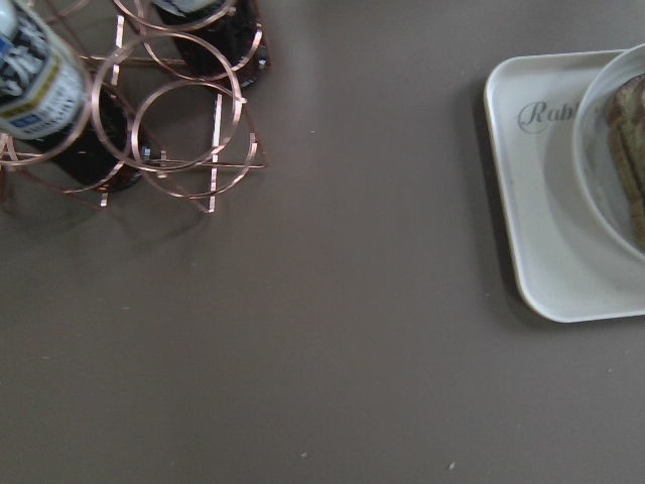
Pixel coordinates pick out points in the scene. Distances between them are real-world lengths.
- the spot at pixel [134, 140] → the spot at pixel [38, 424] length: 8.8 inches.
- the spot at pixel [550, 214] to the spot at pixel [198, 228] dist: 11.2 inches.
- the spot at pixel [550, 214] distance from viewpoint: 15.0 inches.
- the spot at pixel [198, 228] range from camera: 14.8 inches.
